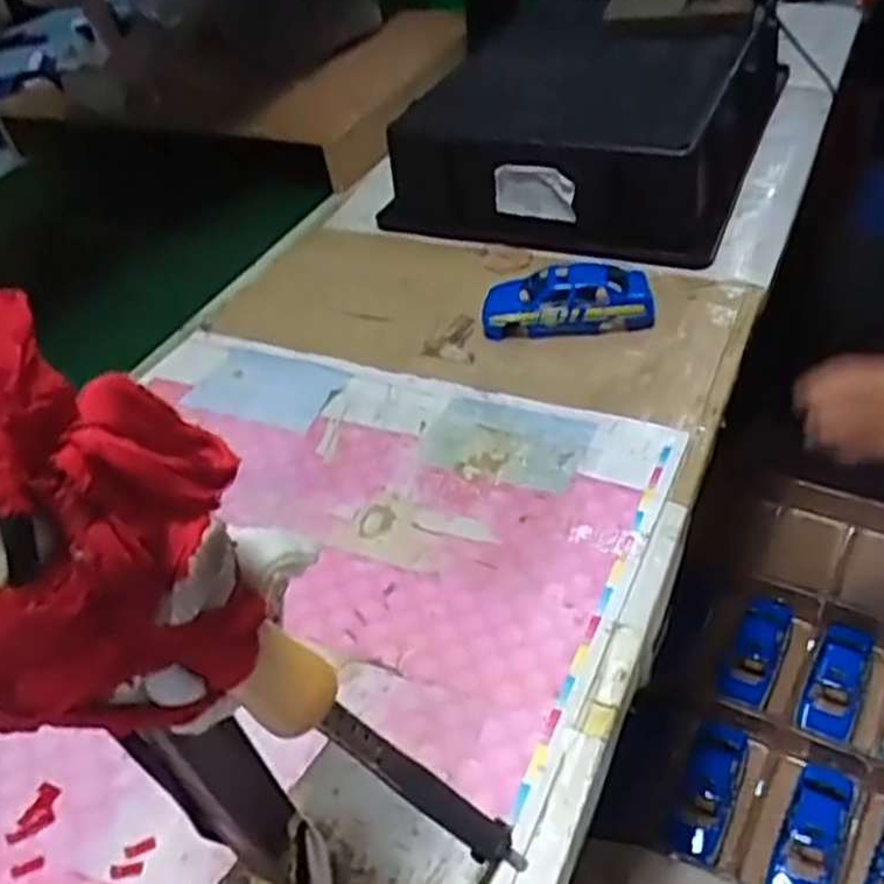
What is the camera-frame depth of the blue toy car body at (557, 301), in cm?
65.6
